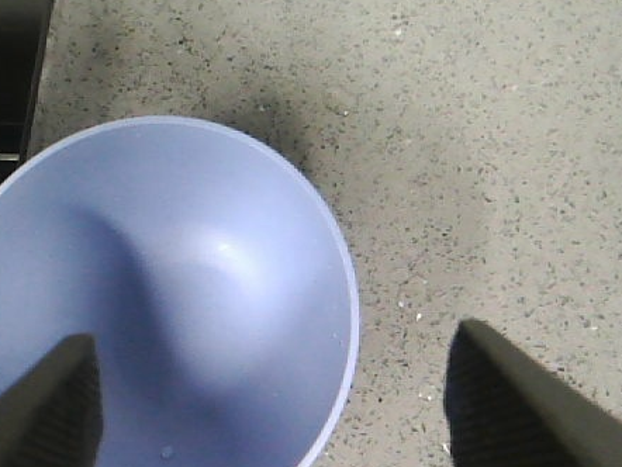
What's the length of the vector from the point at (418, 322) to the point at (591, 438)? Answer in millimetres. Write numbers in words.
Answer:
two hundred twenty-six millimetres
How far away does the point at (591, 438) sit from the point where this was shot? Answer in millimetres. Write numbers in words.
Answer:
eighty-one millimetres
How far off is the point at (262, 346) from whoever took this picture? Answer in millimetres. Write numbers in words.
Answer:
two hundred ninety millimetres
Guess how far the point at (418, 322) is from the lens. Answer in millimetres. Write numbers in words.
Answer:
three hundred six millimetres
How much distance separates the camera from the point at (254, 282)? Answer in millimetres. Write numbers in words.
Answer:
three hundred millimetres
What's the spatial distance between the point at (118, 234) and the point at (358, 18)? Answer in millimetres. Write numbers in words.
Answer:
one hundred sixty millimetres
